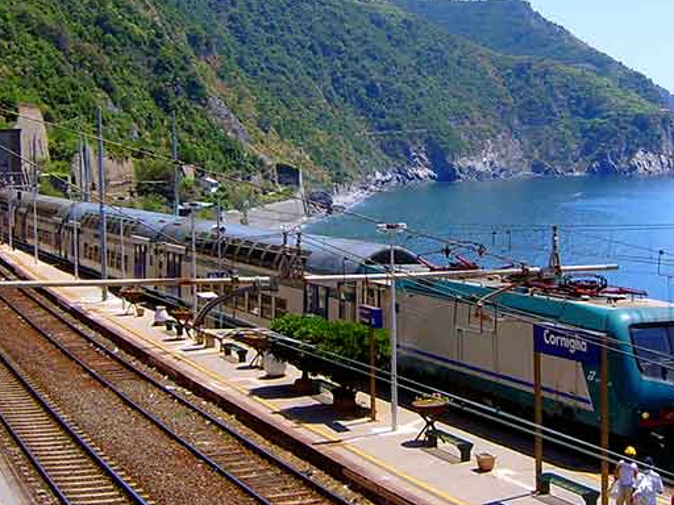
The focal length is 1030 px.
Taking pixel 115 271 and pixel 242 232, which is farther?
pixel 115 271

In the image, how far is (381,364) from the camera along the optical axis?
81.5ft

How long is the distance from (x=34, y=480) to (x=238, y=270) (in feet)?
50.1

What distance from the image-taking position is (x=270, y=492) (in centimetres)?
1791

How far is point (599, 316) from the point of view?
63.7 ft

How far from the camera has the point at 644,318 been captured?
19553 millimetres

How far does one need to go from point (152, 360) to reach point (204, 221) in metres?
12.0

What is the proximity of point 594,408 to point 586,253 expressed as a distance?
164 feet

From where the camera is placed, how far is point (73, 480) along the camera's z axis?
18936 millimetres

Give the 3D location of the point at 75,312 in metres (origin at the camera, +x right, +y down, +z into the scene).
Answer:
(-9.80, 2.23, 39.59)

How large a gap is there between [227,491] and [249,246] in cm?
1583

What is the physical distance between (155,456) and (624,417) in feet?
29.6

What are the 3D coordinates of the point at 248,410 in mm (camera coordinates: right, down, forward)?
(-1938, 3479, 22999)

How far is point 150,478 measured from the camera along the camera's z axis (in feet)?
62.0

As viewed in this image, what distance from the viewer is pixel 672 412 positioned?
19.5 metres

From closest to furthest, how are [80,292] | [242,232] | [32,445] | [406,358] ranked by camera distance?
[32,445] → [406,358] → [242,232] → [80,292]

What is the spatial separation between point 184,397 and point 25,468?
599cm

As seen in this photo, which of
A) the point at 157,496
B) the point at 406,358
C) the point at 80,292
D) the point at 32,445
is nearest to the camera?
the point at 157,496

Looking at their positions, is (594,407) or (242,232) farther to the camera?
(242,232)

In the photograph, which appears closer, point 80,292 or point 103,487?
point 103,487

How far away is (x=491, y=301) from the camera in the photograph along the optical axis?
22.0m

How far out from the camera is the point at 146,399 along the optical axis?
83.4 feet

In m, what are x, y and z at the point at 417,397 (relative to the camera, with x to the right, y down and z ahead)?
(1.99, 3.56, 25.34)
